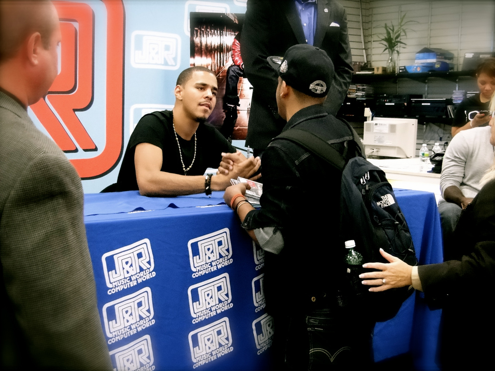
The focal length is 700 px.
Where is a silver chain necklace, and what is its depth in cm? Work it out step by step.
Position in the image: (181, 150)
Edges: (172, 118), (189, 169)
Span in pixels = √((189 - 172)² + (169 - 118)²) = 54 px
True span ≈ 21.0 cm
Depth = focal length × true span / span in pixels = 700 × 21.0 / 54 = 272.2 cm
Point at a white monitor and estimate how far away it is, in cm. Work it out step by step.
Position in the image: (390, 137)
Edges: (363, 137), (415, 137)
Span in pixels = 415 - 363 = 52 px
True span ≈ 34.4 cm
Depth = focal length × true span / span in pixels = 700 × 34.4 / 52 = 463.1 cm
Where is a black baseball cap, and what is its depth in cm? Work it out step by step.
Position in the image: (305, 69)
Edges: (268, 57), (331, 81)
Span in pixels = √((331 - 268)² + (81 - 57)²) = 67 px
True span ≈ 19.5 cm
Depth = focal length × true span / span in pixels = 700 × 19.5 / 67 = 203.7 cm
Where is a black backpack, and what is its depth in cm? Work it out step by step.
Position in the image: (365, 222)
Edges: (344, 121), (394, 315)
Span in pixels = √((394 - 344)² + (315 - 121)²) = 200 px
True span ≈ 55.8 cm
Depth = focal length × true span / span in pixels = 700 × 55.8 / 200 = 195.3 cm
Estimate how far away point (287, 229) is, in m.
1.987
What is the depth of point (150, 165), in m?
2.481
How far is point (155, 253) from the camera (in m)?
2.084
